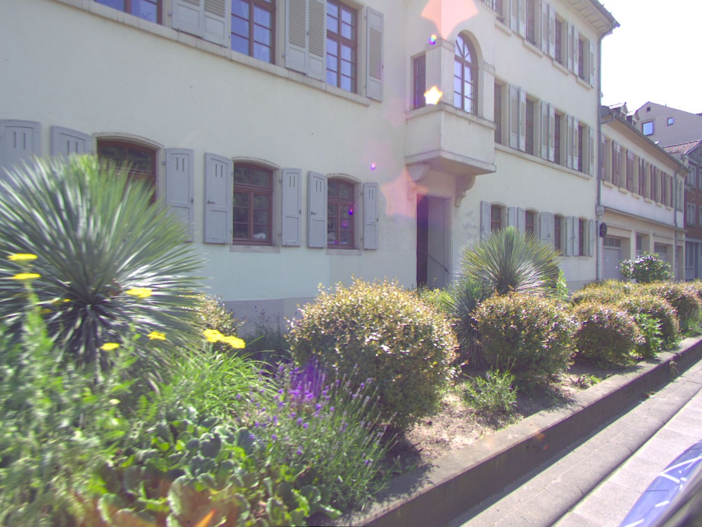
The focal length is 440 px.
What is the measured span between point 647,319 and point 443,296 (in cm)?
294

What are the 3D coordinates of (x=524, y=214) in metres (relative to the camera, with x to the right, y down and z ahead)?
(5.65, -1.54, 14.60)

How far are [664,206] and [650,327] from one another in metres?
24.8

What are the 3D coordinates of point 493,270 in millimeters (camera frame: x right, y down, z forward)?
(1875, 88, 5897)

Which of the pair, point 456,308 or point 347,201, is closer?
point 456,308

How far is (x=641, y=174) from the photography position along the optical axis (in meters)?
23.7

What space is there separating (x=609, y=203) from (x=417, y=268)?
13397 mm

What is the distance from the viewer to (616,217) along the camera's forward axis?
20.5 m

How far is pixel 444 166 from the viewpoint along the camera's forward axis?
11.2 m

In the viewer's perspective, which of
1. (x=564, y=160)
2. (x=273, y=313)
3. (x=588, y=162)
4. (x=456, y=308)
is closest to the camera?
(x=456, y=308)

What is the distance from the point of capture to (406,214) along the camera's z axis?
35.2ft

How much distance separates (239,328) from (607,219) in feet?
58.9

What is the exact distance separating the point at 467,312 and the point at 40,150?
19.6ft

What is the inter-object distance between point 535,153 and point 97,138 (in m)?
13.9

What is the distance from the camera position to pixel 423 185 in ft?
36.5

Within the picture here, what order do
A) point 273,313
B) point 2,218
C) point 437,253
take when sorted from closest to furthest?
point 2,218
point 273,313
point 437,253

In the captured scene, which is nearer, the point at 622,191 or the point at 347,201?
the point at 347,201

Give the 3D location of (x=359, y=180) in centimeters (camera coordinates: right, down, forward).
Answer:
(18, -176, 966)

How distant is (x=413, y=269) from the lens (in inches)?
429

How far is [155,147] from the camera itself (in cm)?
672

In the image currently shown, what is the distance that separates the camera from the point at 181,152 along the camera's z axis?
6.88 meters

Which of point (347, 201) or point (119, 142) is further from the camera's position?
point (347, 201)

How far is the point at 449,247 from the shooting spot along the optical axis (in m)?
12.0
